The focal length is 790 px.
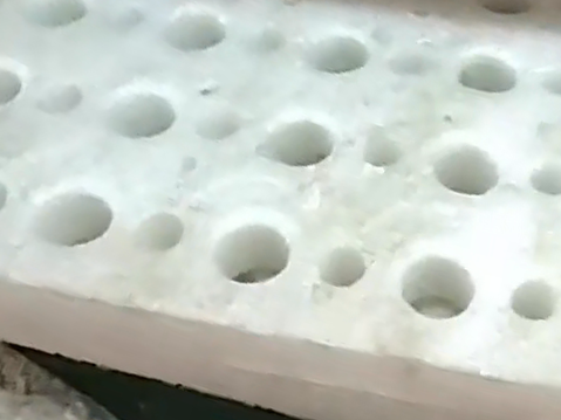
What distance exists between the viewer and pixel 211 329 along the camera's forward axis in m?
0.28

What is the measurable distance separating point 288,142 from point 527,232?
10.8 centimetres

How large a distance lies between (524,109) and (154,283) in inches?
6.72

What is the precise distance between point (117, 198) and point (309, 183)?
0.07 meters

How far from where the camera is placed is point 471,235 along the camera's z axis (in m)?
0.29

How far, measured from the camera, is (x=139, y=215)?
1.029 feet

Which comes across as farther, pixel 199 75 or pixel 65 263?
pixel 199 75

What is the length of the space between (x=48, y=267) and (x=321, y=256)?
0.10 m

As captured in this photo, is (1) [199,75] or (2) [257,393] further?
(1) [199,75]

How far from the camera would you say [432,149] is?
32.5cm

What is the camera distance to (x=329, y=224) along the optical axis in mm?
304

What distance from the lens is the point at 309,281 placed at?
28.6 centimetres

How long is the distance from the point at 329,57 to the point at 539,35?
0.333ft

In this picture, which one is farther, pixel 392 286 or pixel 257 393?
pixel 257 393

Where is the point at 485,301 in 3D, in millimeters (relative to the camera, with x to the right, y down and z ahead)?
(73, 32, 272)

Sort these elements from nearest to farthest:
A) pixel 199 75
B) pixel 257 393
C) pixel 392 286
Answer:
pixel 392 286 < pixel 257 393 < pixel 199 75

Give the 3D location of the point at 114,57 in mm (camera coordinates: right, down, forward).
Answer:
(-72, -69, 384)

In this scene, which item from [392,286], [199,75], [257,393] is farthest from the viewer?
[199,75]

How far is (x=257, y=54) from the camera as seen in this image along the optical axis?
380mm

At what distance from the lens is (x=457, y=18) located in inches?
15.18

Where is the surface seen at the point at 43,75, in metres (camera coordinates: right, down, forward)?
(-0.100, -0.059, 0.378)

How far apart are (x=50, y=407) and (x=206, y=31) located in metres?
0.19

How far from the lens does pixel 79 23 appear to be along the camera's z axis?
0.40 metres
